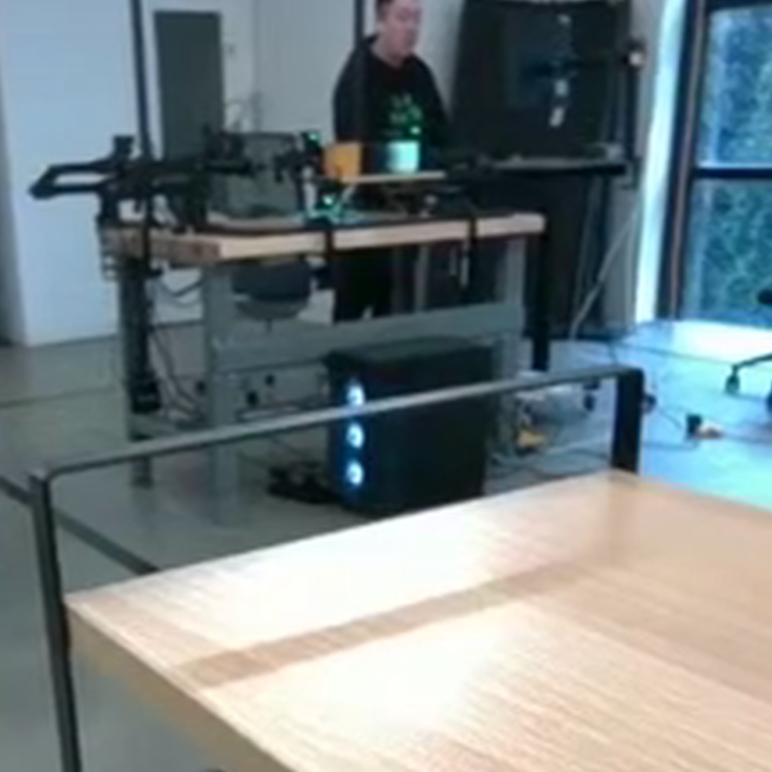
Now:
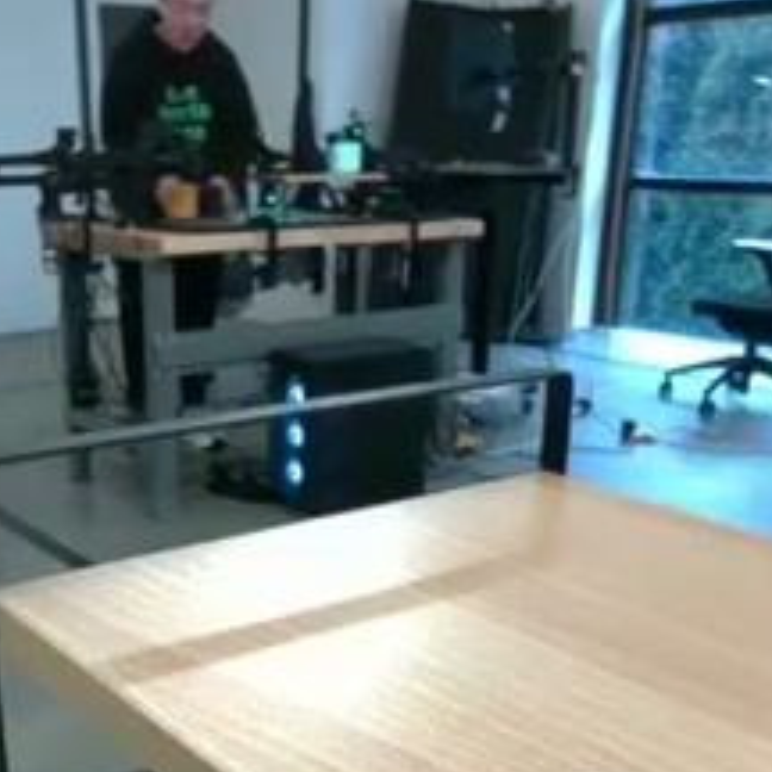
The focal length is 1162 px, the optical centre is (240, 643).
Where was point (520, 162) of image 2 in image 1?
[579, 155]
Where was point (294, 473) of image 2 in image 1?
[354, 475]
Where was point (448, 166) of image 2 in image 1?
[507, 162]
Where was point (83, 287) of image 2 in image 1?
[143, 293]
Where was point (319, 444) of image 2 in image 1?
[379, 445]
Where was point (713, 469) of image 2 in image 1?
out of view
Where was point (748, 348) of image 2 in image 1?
out of view
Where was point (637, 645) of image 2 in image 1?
[717, 644]
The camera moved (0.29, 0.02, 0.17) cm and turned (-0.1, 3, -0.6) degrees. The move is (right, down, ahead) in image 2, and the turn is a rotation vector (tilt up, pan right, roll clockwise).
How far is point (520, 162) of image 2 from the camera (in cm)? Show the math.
Same point in image 1: (579, 155)
Lens distortion: small
With the camera's turn undone = (579, 155) rotated by (0.1, -3, 0.6) degrees = (519, 163)
Disparity in x = 519 - 520 = -1 px, too small to triangulate
Depth by eye ≈ 365.7 cm
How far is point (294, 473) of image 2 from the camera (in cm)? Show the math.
Same point in image 1: (354, 475)
Lens distortion: small
With the camera's turn undone = (354, 475) rotated by (0.1, -3, 0.6) degrees = (295, 474)
Disparity in x = 295 - 294 = 1 px, too small to triangulate
Depth by eye ≈ 322.5 cm
